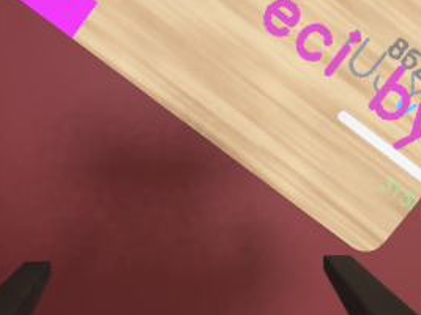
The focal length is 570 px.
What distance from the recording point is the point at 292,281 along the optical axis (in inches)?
10.83

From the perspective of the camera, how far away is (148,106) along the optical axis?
262mm

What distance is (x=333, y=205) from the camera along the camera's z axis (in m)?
0.271

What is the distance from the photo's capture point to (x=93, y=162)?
0.865 feet

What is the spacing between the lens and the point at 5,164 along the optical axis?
0.262 metres

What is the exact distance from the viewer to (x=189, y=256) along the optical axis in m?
0.271

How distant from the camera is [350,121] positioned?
0.267 metres
